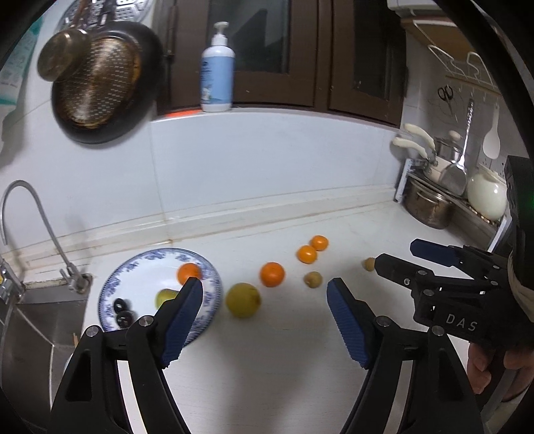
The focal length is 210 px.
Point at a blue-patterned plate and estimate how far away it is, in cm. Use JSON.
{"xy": [147, 273], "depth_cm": 31.7}
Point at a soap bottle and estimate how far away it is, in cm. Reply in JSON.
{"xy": [217, 57], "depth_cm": 25.7}
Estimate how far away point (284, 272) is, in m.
0.320
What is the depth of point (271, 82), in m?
0.371
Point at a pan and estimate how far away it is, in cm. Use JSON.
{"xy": [113, 88], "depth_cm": 18.7}
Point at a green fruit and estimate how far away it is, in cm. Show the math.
Pixel: (243, 300)
Opposite edges: (231, 287), (255, 312)
Apparent size = √((255 − 231)² + (312 − 287)²) = 35 px
Real size ≈ 4.6 cm
Depth = focal length × real size / apparent size = 210 × 4.6 / 35 = 27.6 cm
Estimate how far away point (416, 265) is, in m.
0.110
